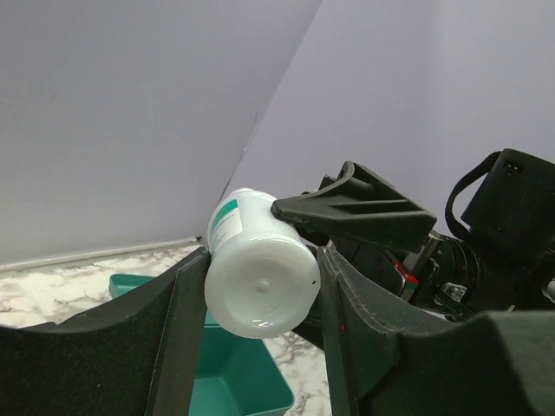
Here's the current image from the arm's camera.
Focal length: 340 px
The white bottle has a width of 3.9 centimeters.
Comparing how far the teal tray and the white bottle are from the camera, the nearer is the white bottle.
The vector from the teal tray at [239, 381] to the white bottle at [263, 277] has a length of 54.6 centimeters.
